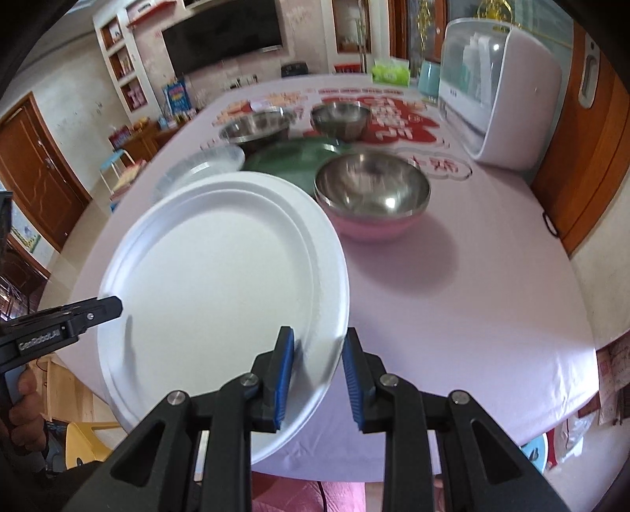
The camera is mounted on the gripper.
Along the camera's viewing axis, the spot at (x=273, y=410) is 2.7 in out.
The spot at (x=388, y=85) lies at roughly 24.5 in from the camera.
Seen from the camera, the spot at (x=431, y=342) lies at a depth of 7.8 in.
The spot at (x=332, y=452) appears at a camera distance of 6.1 in.
Seen from the camera, the spot at (x=506, y=385) lies at a depth of 6.3 in.
In this image, the depth of the spot at (x=473, y=283) is roughly 8.8 in.
Measured from the camera, the spot at (x=133, y=142) is 63.3 in away.
